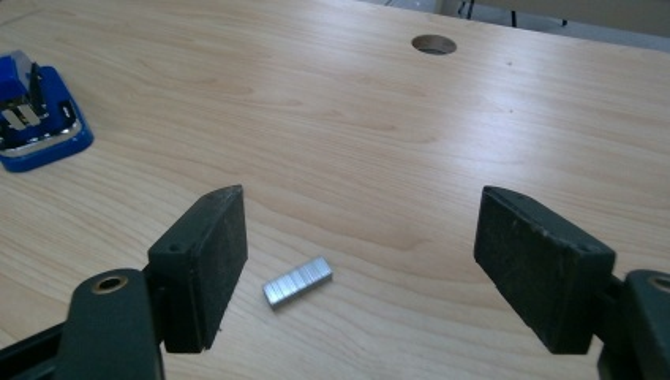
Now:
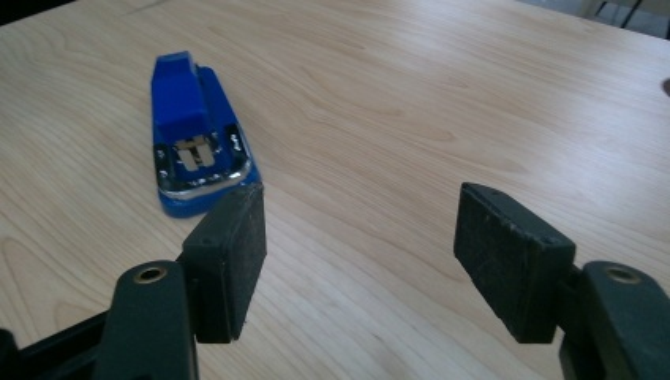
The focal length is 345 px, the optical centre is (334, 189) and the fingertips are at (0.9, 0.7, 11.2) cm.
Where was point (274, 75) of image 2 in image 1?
[112, 67]
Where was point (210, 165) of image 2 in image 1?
[37, 124]
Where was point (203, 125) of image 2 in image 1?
[18, 89]
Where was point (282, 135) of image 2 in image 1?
[115, 107]
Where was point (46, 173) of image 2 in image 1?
out of view
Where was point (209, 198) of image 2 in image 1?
[44, 152]
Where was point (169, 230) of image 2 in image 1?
[11, 181]
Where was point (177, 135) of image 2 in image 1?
out of view
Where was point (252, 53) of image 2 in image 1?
[94, 53]
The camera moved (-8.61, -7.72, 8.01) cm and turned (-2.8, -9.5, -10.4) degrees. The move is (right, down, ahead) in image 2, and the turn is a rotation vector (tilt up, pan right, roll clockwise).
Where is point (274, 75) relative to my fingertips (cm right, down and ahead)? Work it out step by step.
Match in image 1: (112, 67)
Lens distortion: small
Without the rotation = (112, 67) rotated by (2.8, 9.5, 10.4) degrees = (207, 27)
Parallax in x = 207 - 274 = -67 px
Pixels from centre = 207 - 334 = -127 px
Depth = (focal length × move right - pixels from centre × move ahead) / parallax = (345 × (-8.61) - (-127) × 8.01) / (-67) = (-2970.45 - (-1017.27)) / (-67) = -1953.18 / (-67) = 29.2 cm
Right of the camera = (x - centre x) × depth / focal length = (274 - 334) × 29.2 / 345 = -5.1 cm
Down from the camera = (y - centre y) × depth / focal length = (75 - 189) × 29.2 / 345 = -9.6 cm
From the fingertips = (right, down, depth) - fingertips = (-5.1, -9.6, 29.2) - (0.9, 0.7, 11.2) = (-6.0, -10.3, 18.0) cm
Would the fingertips close on that exact spot? no
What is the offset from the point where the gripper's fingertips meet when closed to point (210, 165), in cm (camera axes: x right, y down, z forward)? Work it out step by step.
Match in image 1: (37, 124)
Lens distortion: small
Without the rotation = (37, 124) rotated by (2.8, 9.5, 10.4) degrees = (137, 72)
Parallax in y = 72 - 165 = -93 px
Pixels from centre = 72 - 189 = -117 px
Depth = (focal length × move down - pixels from centre × move ahead) / parallax = (345 × (-7.72) - (-117) × 8.01) / (-93) = (-2663.4 - (-937.17)) / (-93) = -1726.23 / (-93) = 18.6 cm
Right of the camera = (x - centre x) × depth / focal length = (210 - 334) × 18.6 / 345 = -6.7 cm
Down from the camera = (y - centre y) × depth / focal length = (165 - 189) × 18.6 / 345 = -1.3 cm
From the fingertips = (right, down, depth) - fingertips = (-6.7, -1.3, 18.6) - (0.9, 0.7, 11.2) = (-7.6, -2.0, 7.4) cm
Would the fingertips close on that exact spot? no
